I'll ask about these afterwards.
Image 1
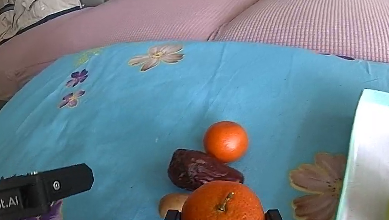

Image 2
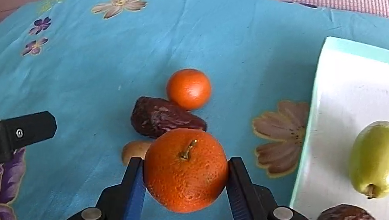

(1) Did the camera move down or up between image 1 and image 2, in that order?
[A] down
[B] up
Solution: [A] down
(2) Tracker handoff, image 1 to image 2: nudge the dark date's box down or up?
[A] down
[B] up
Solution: [B] up
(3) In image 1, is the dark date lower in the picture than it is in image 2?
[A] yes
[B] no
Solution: [A] yes
